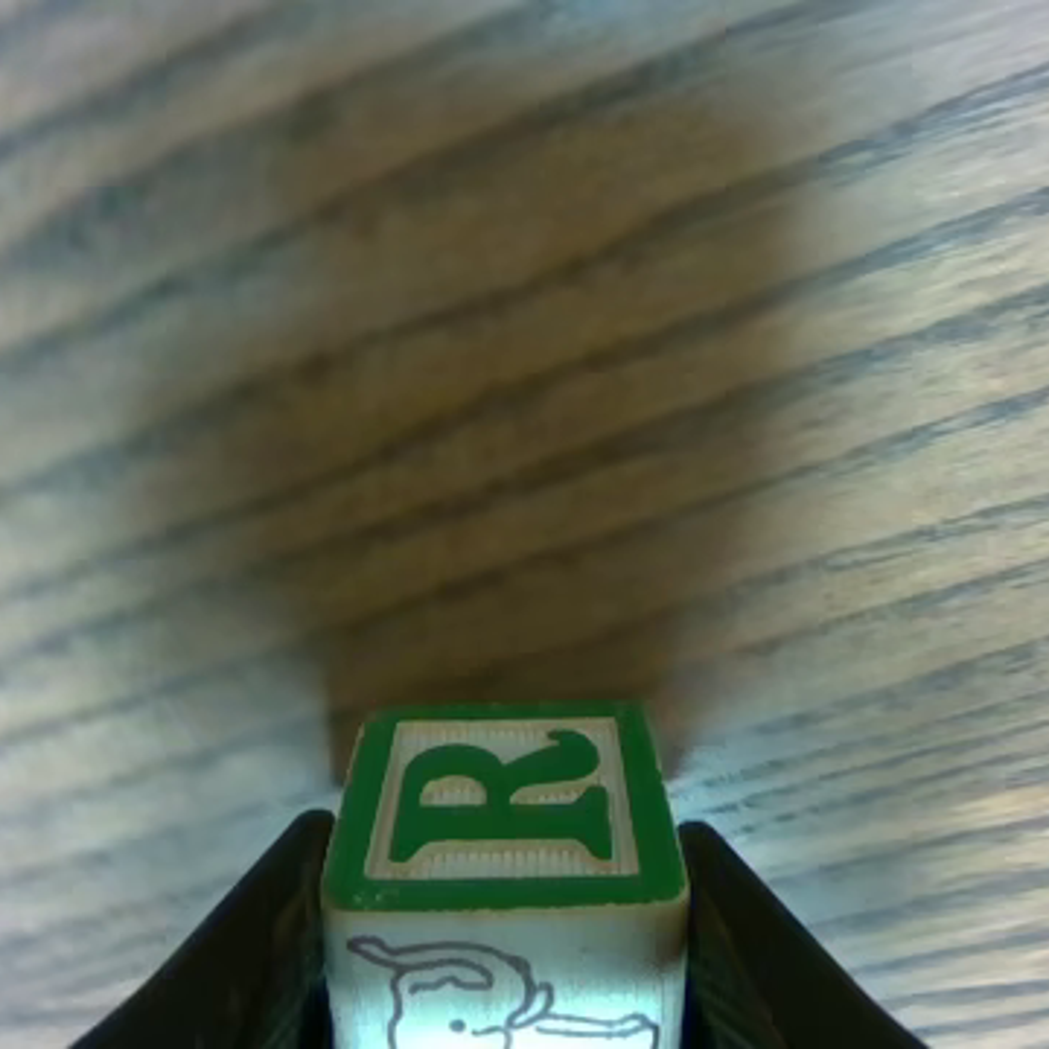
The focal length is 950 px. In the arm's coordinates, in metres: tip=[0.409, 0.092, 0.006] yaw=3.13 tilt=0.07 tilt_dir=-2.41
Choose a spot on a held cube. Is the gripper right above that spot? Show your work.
Held cube: pixel (493, 831)
Going straight down, the gripper lands at: (528, 867)
Error right in the picture ~ -0.003 m
Error up in the picture ~ 0.013 m
Picture right, in the arm's axes = (cos(yaw), sin(yaw)) = (cos(3.13), sin(3.13)) = (-1.000, 0.012)
Picture up, in the arm's axes = (-sin(yaw), cos(yaw)) = (-0.012, -1.000)
Move = error right * picture right + error up * picture up = -0.003 * (-1.000, 0.012) + 0.013 * (-0.012, -1.000) = (0.003, -0.013) m
Target = tip + move = (0.409, 0.092) + (0.003, -0.013) = (0.412, 0.079) m
Length of the move = sqrt(0.003**2 + (-0.013)**2) = 0.013 m
Lined up (within 0.02 m)? 0.013 < 0.02, so yes
